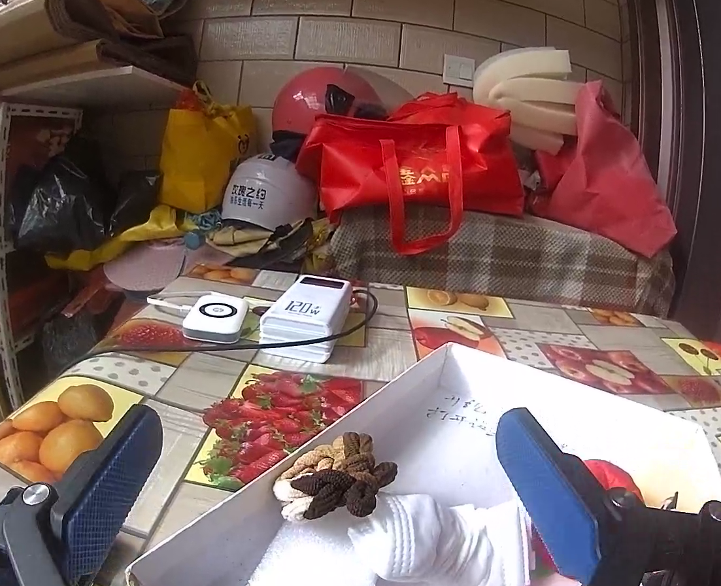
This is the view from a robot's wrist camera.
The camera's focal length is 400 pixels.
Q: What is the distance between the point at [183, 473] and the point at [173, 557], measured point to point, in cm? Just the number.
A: 9.4
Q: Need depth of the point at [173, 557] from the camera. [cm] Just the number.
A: 11.8
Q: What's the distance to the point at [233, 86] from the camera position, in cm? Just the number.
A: 95.2
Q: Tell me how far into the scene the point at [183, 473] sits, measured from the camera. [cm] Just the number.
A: 20.6
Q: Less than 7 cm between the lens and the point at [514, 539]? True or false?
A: false
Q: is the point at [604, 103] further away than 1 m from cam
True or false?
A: false
